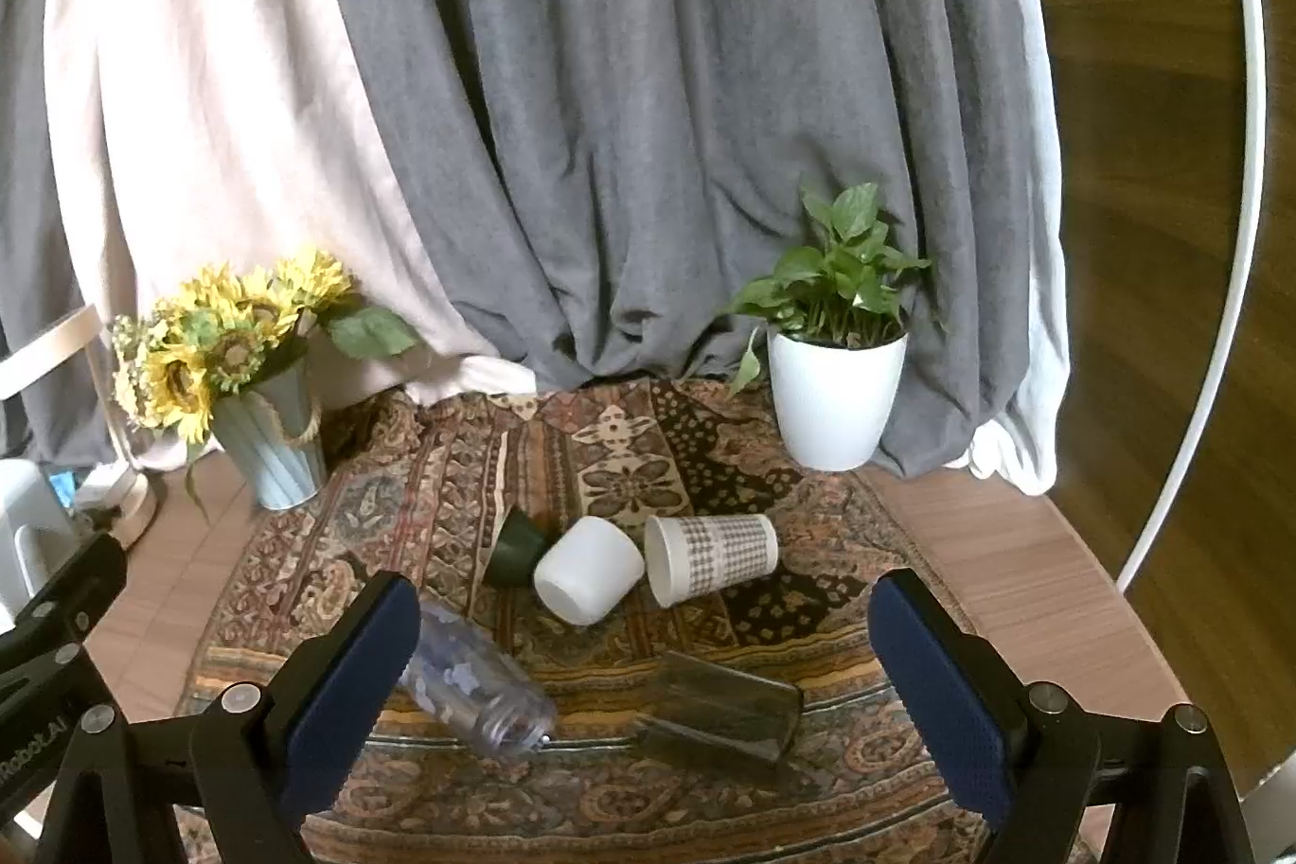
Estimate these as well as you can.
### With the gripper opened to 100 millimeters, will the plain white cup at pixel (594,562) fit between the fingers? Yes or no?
yes

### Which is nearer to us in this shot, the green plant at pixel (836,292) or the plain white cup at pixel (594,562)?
the plain white cup

